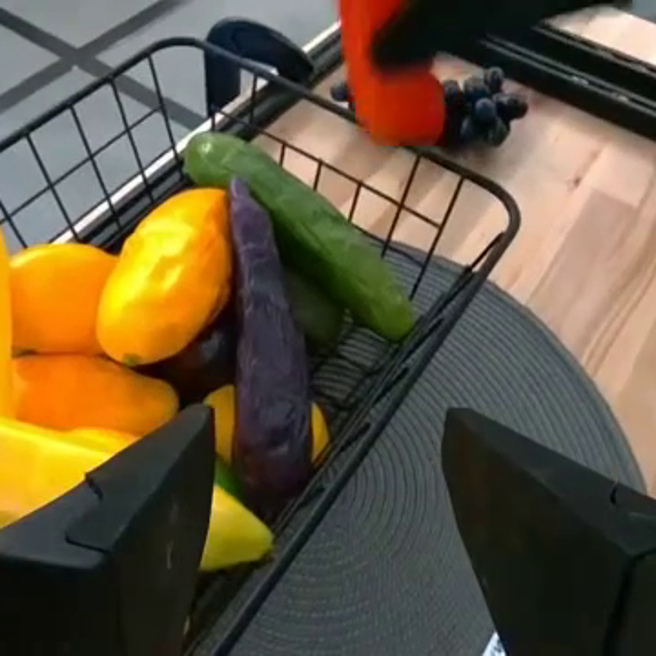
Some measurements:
**Question:** Down or up in the picture: which way must the green cucumber go to end up at the dark purple eggplant?
**Answer:** down

**Question:** Is 0.4 metres of forward travel enough to carry the fingertips beyond the point where they line up with the green cucumber? Return a boolean.
**Answer:** true

**Question:** Say right or left: where is the dark purple eggplant relative to the gripper jaws in the photo?
**Answer:** left

